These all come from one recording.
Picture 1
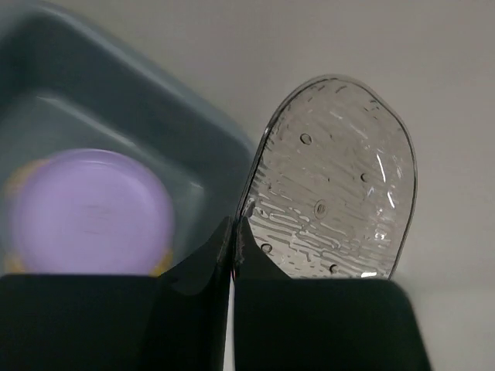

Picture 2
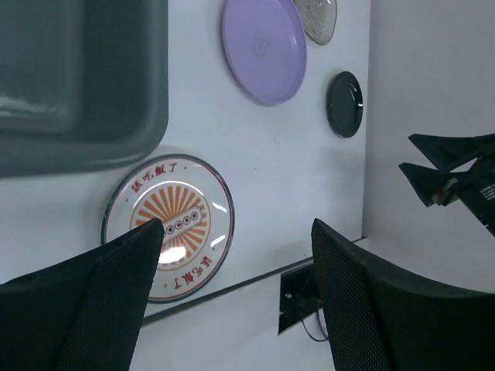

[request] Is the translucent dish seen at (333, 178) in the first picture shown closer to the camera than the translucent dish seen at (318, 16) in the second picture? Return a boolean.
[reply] true
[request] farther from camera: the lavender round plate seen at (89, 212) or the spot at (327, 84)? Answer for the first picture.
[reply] lavender round plate seen at (89, 212)
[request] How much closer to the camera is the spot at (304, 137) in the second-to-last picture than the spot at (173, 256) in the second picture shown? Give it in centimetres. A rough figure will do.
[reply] 25
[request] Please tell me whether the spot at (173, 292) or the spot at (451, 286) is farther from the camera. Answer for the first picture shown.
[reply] spot at (451, 286)
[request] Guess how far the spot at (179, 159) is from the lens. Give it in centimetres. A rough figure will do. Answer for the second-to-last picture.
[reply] 53
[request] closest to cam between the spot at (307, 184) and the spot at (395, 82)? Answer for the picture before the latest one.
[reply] spot at (307, 184)
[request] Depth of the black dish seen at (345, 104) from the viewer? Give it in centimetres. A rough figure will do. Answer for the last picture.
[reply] 70
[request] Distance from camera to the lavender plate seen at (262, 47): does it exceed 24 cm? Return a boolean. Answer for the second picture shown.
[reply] true
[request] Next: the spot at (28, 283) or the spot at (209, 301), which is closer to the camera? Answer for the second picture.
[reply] spot at (28, 283)
